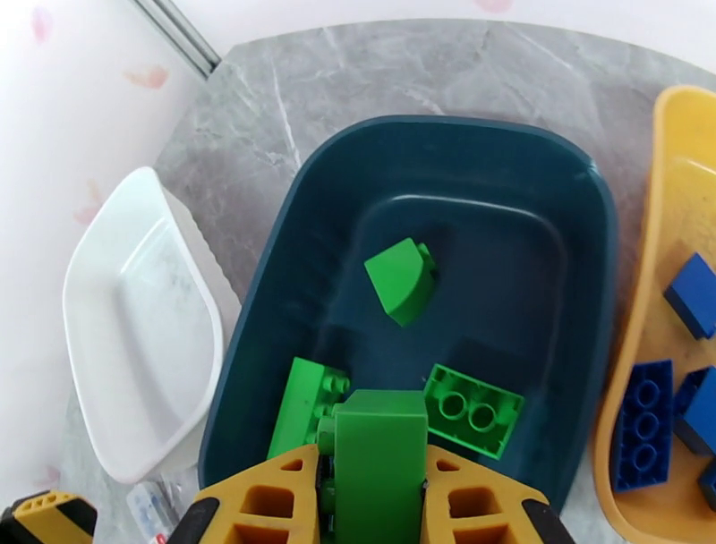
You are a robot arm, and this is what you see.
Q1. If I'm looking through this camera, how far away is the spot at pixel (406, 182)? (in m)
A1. 0.228 meters

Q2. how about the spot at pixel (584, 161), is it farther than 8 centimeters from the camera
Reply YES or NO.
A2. YES

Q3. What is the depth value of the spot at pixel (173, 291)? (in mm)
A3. 294 millimeters

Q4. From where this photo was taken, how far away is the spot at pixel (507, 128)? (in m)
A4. 0.163 meters

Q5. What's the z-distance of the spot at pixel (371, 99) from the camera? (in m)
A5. 0.291 meters

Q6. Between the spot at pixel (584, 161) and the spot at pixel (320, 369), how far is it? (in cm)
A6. 16.4 centimeters

